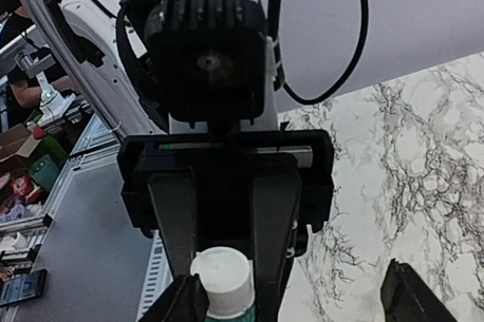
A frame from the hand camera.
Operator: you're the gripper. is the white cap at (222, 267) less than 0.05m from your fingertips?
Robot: Yes.
